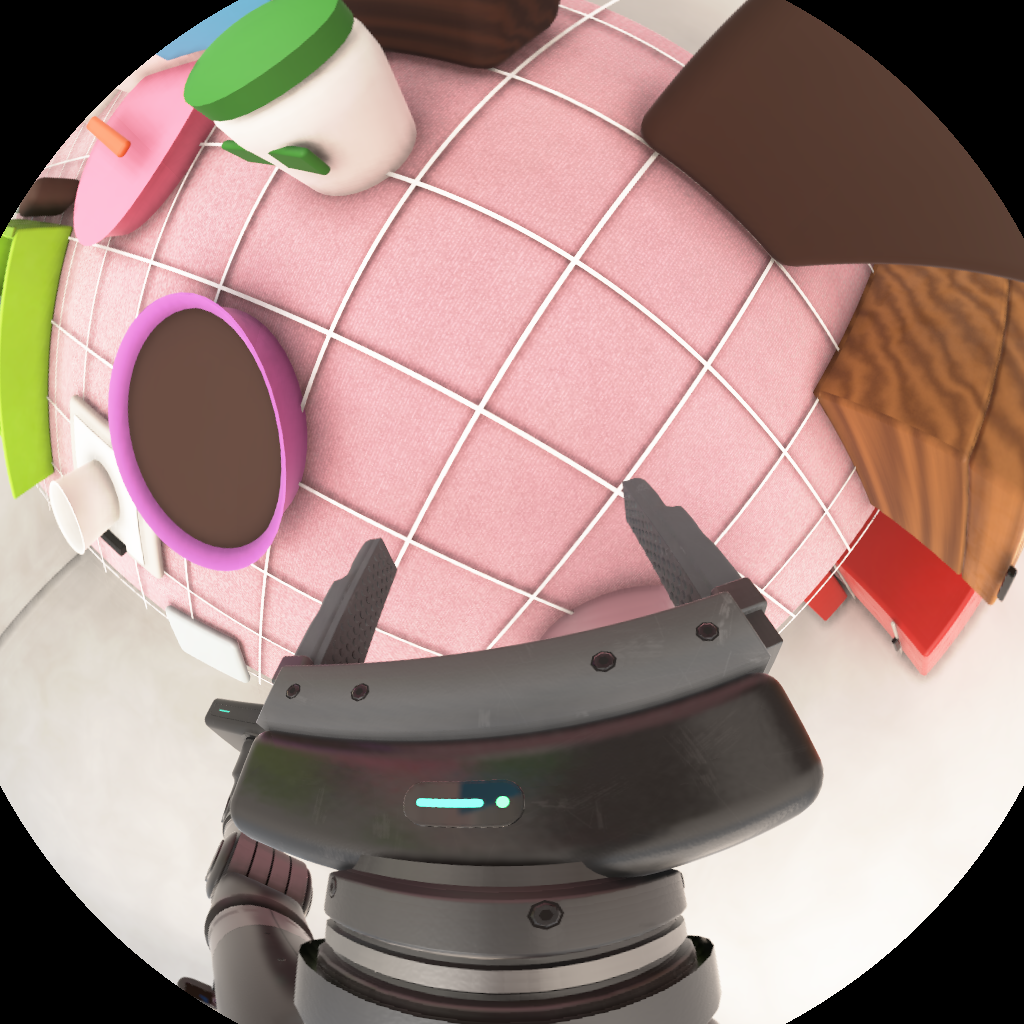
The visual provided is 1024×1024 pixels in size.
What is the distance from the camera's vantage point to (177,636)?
0.418m

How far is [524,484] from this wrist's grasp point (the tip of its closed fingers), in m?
0.175

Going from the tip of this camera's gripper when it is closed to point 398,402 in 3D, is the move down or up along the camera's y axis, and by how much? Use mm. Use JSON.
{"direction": "up", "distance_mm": 103}

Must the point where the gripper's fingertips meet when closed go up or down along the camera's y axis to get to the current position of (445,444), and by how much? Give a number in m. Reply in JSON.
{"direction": "up", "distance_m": 0.068}

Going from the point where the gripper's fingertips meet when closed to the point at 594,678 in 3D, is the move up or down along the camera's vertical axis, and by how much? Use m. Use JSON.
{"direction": "down", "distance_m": 0.022}

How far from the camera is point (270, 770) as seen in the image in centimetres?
4.5

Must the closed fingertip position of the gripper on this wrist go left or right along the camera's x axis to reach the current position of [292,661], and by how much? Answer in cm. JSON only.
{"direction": "left", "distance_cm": 6.3}

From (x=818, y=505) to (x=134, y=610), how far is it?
3.065 meters

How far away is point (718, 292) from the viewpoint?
0.238 metres

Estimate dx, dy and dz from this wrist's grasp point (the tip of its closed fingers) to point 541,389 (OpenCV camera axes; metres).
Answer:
(0.030, -0.112, 0.130)

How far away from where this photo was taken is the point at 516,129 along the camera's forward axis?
0.548 feet

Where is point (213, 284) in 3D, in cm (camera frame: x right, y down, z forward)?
(-29.4, -22.4, 20.1)

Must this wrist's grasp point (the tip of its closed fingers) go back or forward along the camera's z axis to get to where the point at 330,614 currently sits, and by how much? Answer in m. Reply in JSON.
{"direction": "back", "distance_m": 0.045}

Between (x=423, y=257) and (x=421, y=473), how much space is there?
194mm

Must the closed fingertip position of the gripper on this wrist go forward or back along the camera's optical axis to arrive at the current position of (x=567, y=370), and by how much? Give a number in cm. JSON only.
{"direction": "forward", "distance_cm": 12.3}

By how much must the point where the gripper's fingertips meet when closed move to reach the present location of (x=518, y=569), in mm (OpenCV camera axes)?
(11, 54, 218)

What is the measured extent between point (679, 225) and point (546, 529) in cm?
32.4

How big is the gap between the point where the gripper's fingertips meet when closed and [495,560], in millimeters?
216

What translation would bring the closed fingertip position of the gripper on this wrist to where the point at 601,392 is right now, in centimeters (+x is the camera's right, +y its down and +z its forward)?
(8.2, -11.2, 13.2)

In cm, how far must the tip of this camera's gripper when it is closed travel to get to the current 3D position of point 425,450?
18.0
